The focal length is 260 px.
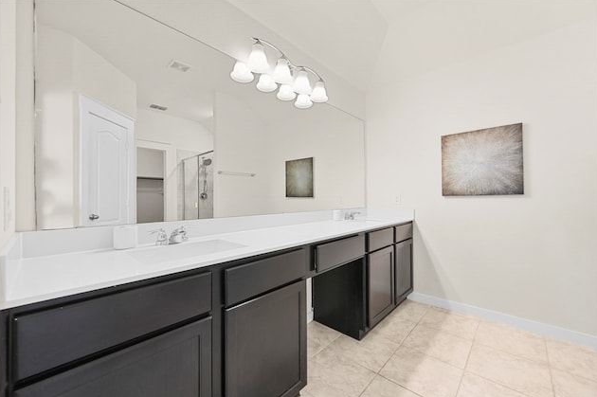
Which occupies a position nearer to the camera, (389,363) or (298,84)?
(389,363)

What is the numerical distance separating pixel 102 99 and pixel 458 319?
2.95 meters

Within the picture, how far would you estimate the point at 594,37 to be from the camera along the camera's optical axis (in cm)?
182

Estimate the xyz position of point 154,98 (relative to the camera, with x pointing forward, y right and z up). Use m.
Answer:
(1.40, -0.78, 0.54)

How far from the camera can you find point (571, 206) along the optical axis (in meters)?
1.90

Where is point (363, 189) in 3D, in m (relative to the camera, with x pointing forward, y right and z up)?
(2.95, 0.74, 0.11)

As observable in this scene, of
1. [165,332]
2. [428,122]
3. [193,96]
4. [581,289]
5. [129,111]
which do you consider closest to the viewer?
[165,332]

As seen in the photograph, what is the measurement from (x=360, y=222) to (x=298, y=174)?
2.44 feet

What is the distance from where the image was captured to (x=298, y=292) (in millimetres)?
1328

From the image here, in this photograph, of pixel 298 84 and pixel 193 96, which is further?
pixel 298 84

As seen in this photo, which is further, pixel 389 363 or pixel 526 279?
pixel 526 279

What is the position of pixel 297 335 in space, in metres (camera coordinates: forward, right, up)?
(1.32, -0.01, -0.70)

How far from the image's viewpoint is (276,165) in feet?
6.84

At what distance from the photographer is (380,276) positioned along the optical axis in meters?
2.07

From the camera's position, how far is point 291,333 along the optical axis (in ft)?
4.23

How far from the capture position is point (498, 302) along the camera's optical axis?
221 centimetres

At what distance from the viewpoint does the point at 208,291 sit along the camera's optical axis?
965 mm

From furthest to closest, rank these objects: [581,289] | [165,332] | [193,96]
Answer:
[581,289] → [193,96] → [165,332]

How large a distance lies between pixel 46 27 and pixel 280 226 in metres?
1.63

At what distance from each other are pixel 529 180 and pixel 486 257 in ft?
2.33

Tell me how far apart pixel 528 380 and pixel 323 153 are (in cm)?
212

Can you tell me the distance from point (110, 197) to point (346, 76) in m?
2.38

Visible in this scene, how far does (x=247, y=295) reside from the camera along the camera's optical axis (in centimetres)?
109
